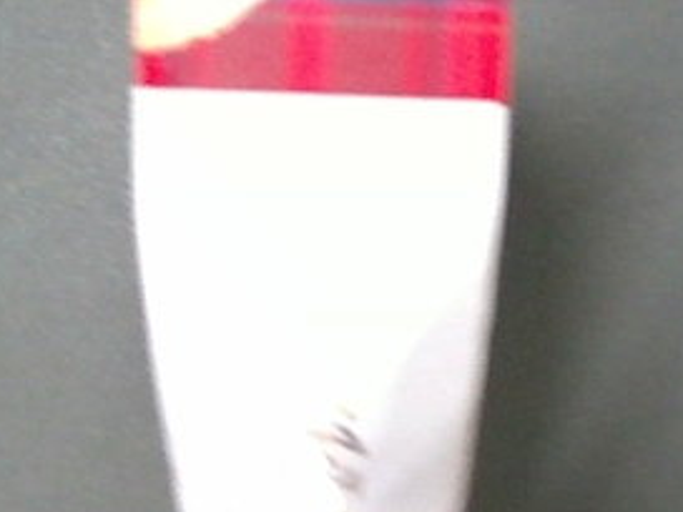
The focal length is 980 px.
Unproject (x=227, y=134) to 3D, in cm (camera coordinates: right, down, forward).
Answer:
(-1.1, -1.2, 10.3)

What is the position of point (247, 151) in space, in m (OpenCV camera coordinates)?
(-0.009, -0.010, 0.102)

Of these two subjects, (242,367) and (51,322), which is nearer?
(242,367)

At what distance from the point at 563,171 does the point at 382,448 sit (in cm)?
9.6

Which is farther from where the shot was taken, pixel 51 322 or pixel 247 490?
pixel 51 322

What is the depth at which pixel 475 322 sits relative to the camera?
106 mm

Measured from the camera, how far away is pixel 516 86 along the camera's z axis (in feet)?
0.61

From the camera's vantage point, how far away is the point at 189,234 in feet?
0.35

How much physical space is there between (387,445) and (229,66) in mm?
42

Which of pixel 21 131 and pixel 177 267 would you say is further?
pixel 21 131

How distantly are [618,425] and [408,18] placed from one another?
111 millimetres

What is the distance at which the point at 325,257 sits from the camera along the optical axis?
10.2 cm

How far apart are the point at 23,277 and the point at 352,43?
0.12 metres

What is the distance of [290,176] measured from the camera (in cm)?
10.2

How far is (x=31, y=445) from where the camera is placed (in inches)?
7.74

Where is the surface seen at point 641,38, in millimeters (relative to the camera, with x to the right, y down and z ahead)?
(56, -41, 182)

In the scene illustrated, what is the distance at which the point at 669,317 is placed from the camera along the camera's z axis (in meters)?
0.18

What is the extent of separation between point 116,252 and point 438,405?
104 mm

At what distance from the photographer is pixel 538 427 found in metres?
0.19

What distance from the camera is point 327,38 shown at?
0.10m

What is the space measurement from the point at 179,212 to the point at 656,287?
0.11m
